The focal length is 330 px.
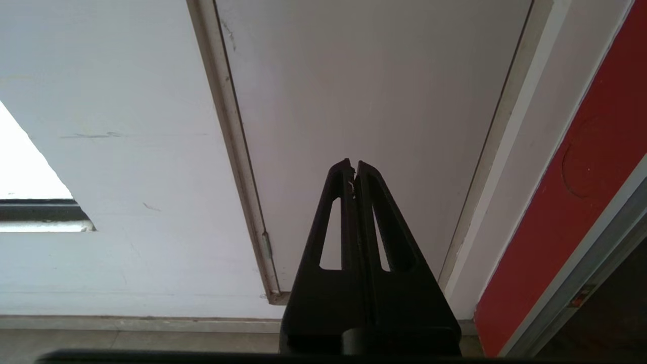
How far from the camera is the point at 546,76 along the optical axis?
1.978ft

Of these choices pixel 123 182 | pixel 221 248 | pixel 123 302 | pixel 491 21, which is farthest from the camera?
pixel 123 302

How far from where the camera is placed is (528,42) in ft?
1.958

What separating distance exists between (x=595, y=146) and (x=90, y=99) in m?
1.011

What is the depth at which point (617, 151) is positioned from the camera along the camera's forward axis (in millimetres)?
548

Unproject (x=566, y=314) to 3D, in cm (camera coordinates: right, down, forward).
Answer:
(55.3, 29.4, 74.6)

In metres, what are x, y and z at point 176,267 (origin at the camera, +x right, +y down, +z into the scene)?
(-0.517, 0.282, 1.139)

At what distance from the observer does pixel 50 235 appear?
1009mm

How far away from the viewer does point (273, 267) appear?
3.829ft

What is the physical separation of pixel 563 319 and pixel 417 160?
0.502 m

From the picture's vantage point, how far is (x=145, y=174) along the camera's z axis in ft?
2.765

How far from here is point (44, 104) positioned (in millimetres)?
715

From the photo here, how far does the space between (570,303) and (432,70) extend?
58.9 cm

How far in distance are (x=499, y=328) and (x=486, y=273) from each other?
0.169m

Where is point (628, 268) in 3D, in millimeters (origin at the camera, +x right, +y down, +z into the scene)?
(588, 158, 632)

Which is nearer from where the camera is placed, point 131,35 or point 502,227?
point 131,35

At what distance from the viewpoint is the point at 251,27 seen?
0.604 metres

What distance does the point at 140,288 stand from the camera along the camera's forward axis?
4.120 ft

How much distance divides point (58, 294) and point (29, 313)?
0.790 feet

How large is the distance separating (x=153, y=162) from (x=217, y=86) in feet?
0.899

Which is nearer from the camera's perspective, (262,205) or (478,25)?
(478,25)

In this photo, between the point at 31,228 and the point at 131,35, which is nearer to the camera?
the point at 131,35

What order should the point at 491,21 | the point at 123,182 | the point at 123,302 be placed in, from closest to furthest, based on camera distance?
the point at 491,21, the point at 123,182, the point at 123,302
